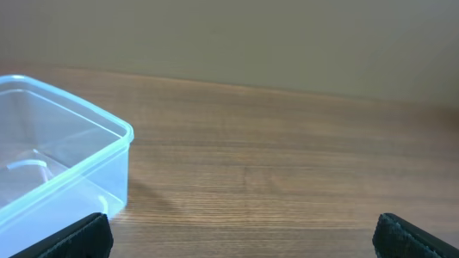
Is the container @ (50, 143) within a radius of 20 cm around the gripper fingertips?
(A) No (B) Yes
(A) No
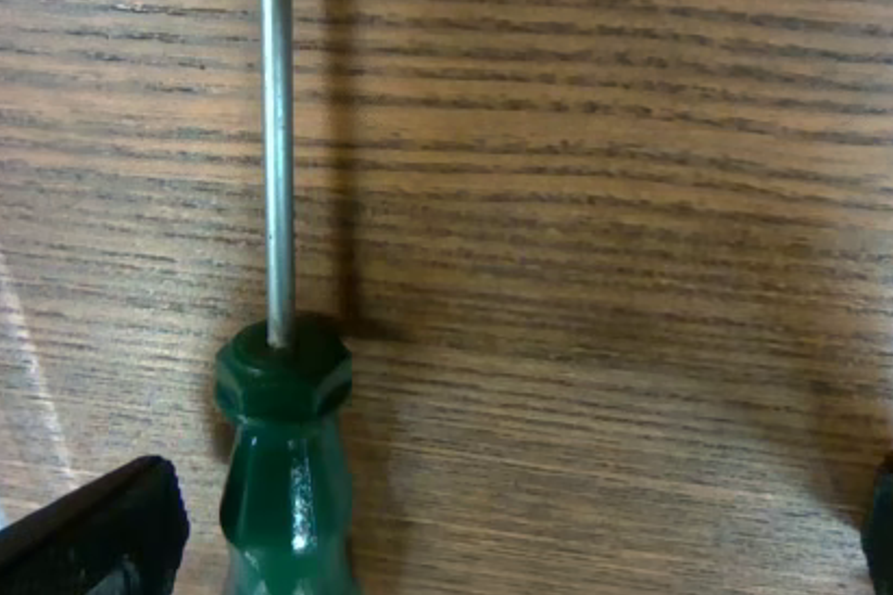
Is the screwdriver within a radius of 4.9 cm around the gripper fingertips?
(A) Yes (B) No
(A) Yes
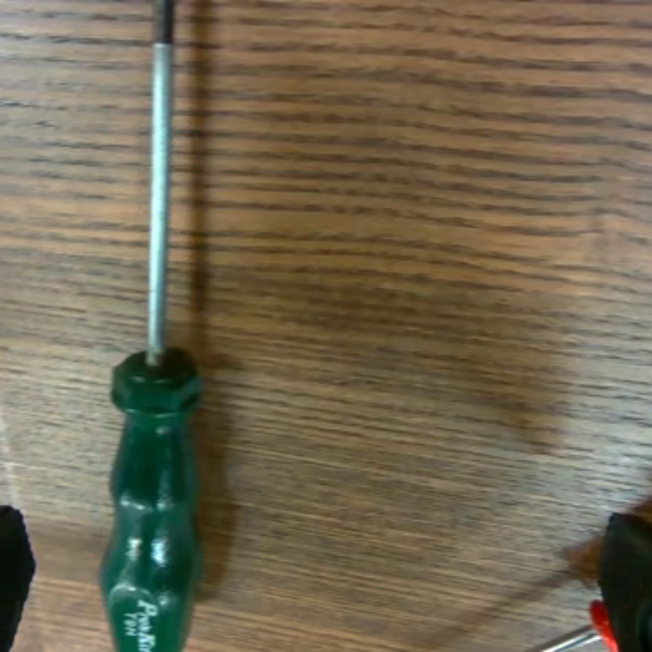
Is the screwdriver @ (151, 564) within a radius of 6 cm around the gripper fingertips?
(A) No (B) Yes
(B) Yes
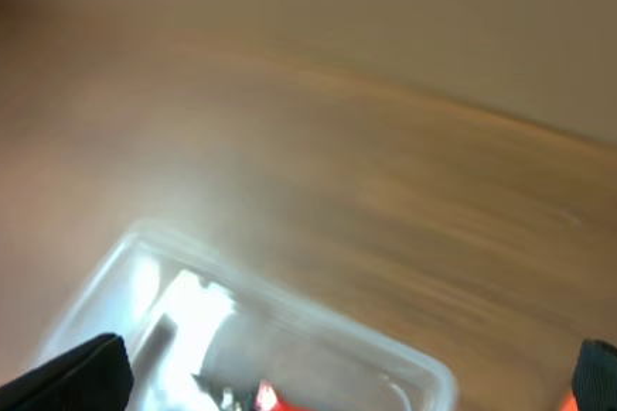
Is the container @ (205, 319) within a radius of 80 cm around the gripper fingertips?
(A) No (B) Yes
(B) Yes
